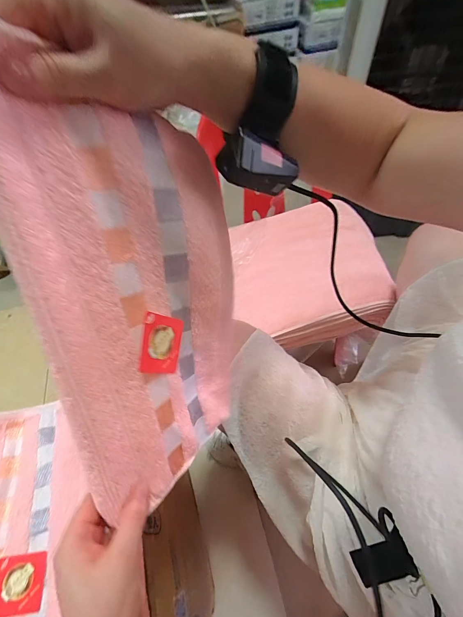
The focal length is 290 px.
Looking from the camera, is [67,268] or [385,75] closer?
[67,268]

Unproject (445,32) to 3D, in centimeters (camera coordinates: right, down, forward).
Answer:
(55.0, -69.5, 87.7)

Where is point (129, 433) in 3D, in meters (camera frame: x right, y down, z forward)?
(-0.087, 0.108, 0.230)

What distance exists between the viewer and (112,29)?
185 mm

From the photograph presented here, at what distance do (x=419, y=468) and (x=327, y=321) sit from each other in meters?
0.449

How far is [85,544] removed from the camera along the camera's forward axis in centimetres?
19.4

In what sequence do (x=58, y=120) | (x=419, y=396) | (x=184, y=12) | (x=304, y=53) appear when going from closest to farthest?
(x=58, y=120) < (x=419, y=396) < (x=184, y=12) < (x=304, y=53)

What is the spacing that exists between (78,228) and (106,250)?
0.072ft

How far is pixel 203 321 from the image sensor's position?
28.6 centimetres

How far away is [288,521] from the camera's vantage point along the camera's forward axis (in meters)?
0.387

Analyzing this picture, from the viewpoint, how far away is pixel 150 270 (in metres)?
0.241

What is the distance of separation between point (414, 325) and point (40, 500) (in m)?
0.631

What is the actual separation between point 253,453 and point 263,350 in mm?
143

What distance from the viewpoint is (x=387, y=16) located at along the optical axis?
0.865 meters

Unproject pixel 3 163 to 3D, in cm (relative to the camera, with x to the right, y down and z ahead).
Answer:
(-12.7, -7.7, 16.9)

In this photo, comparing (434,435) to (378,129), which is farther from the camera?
(378,129)

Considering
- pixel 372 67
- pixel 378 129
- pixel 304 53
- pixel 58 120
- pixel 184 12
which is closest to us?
pixel 58 120

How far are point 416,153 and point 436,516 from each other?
275mm

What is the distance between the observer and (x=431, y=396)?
221mm

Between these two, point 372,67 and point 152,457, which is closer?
point 152,457

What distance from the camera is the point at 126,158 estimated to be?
212 mm

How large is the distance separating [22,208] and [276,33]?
1.974 metres

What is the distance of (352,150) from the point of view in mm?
283
